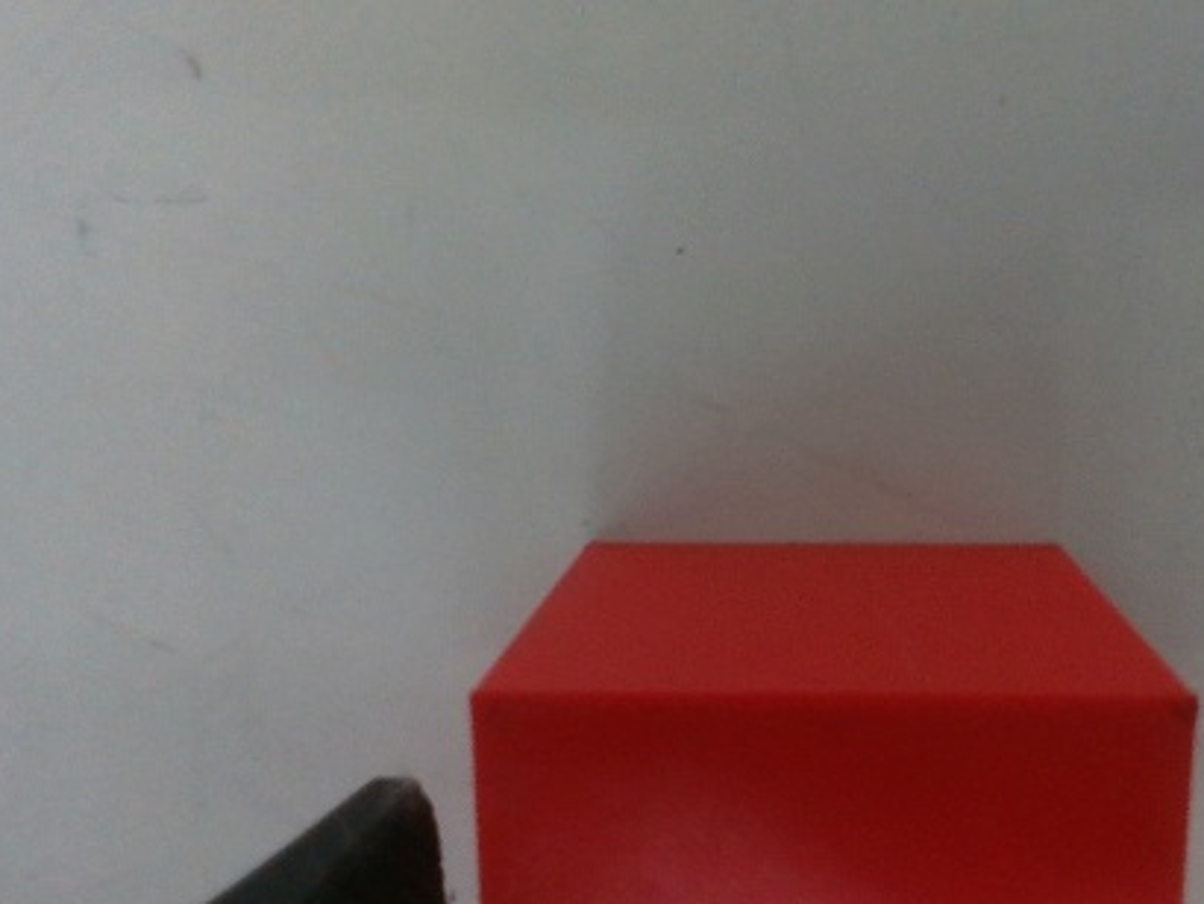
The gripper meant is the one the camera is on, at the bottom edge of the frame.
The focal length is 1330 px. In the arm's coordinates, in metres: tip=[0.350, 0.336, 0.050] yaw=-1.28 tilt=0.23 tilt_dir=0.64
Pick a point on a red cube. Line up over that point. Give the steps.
Red cube: at (835, 808)
Spot straight below the gripper: (841, 879)
Offset right in the image ≈ 0.000 m
Offset up in the image ≈ 0.015 m
Image right, in the arm's axes = (cos(yaw), sin(yaw)) = (cos(-1.28), sin(-1.28)) = (0.287, -0.958)
Image up, in the arm's axes = (-sin(yaw), cos(yaw)) = (0.958, 0.287)
Move = offset right × image right + offset up × image up = 0.000 × (0.287, -0.958) + 0.015 × (0.958, 0.287) = (0.014, 0.004) m
New position = tip + move = (0.350, 0.336) + (0.014, 0.004) = (0.364, 0.340) m
Distance to move = √(0.014² + 0.004²) = 0.015 m
Lined up before moving (within 0.02 m)? 0.015 < 0.02, so yes
